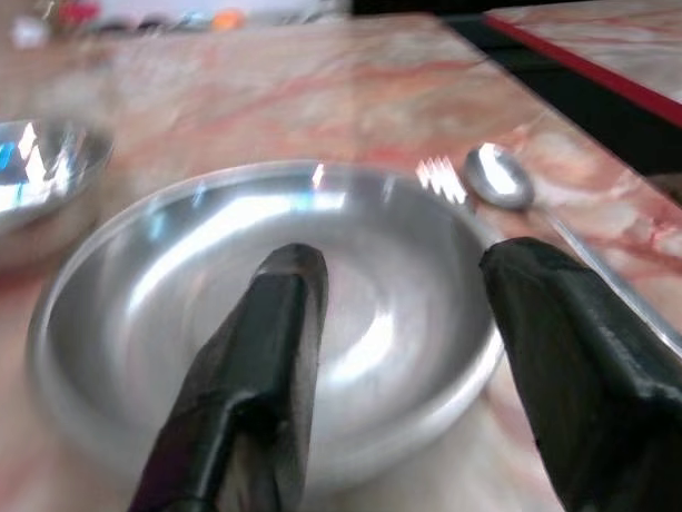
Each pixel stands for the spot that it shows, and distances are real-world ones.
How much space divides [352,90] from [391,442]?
0.41 metres

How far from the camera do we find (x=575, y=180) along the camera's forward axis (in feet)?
0.93

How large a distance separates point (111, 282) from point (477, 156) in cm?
21.8

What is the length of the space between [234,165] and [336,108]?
144 mm

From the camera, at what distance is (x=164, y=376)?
0.559 ft

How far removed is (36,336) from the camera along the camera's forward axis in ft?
0.52

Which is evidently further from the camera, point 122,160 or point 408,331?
point 122,160

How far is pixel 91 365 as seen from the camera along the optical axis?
0.538 ft

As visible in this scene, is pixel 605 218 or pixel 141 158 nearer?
pixel 605 218

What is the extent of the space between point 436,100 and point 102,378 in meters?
0.38

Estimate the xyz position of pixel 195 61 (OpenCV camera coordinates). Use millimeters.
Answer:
(-210, -279, 635)

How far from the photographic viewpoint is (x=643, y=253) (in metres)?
0.23

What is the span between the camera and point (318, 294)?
8.3cm

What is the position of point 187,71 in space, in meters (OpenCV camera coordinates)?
(-0.202, -0.242, 0.582)

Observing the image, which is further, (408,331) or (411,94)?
(411,94)

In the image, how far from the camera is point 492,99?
422 millimetres

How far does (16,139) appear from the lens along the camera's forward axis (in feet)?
0.91
